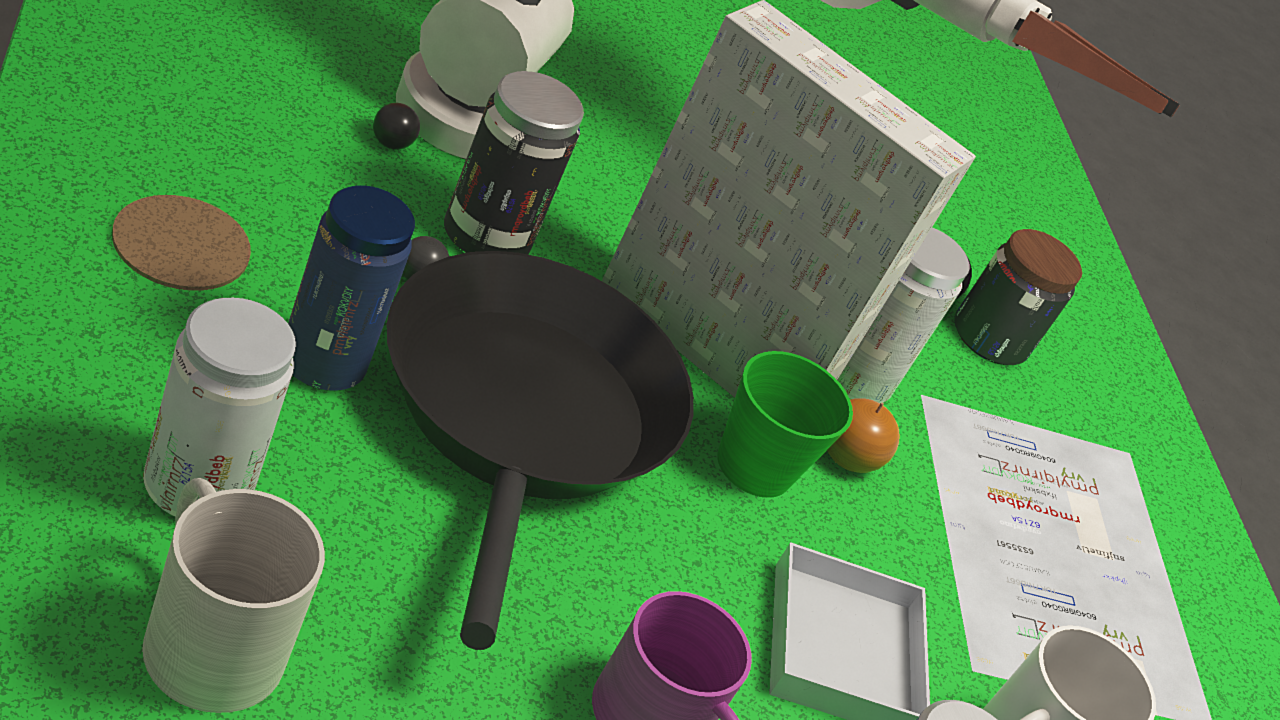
Tell me how far into the scene the tray at [848, 639] sits, measured from the camera. Measure in m. Number only.
1.22

How far is point [409, 291] from me, looking through this camera (m)? Number only.
1.26

How far does the camera sit from the jar at [906, 319] (m)? Number only.
1.36

i need the depth for the coaster at [181, 242]
Measure in m. Number only.
1.26

Distance of the jar at [906, 319] relative to the coaster at [181, 242] (m)? Number only.
0.57

Using depth, how far is the mug at [240, 564] from the tray at [848, 639] (m)? Number only.
0.45

Using depth, how far is point [922, 373] from point [955, 197] (m)? Number only.
0.31

